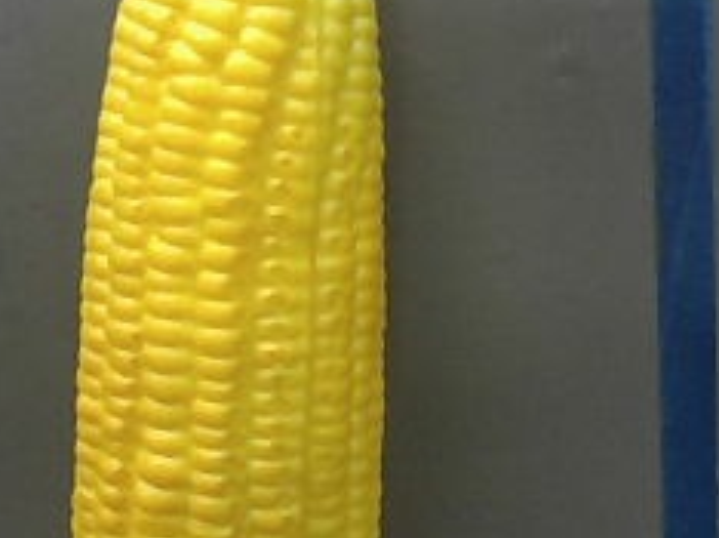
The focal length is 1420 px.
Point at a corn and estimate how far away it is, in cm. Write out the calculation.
Location: (228, 379)
Endpoints: (85, 265), (383, 274)
Apparent size = √((383 − 85)² + (274 − 265)²) = 298 px
Real size ≈ 4.6 cm
Distance from the camera = focal length × real size / apparent size = 1420 × 4.6 / 298 = 21.9 cm
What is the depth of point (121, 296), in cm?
21.3
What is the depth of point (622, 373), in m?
0.250
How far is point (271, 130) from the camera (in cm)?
20.5
